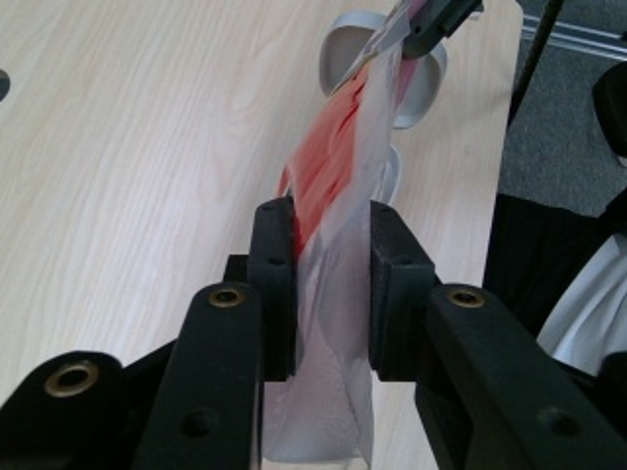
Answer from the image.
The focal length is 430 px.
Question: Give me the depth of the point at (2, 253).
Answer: 36.8 centimeters

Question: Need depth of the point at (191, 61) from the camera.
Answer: 43.0 centimeters

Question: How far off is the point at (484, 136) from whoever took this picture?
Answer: 41.3 centimeters

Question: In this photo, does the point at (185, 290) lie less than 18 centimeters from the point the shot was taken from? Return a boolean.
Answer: false

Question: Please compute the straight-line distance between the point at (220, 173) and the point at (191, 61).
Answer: 13.1 centimeters

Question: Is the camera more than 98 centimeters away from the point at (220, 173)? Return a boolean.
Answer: false

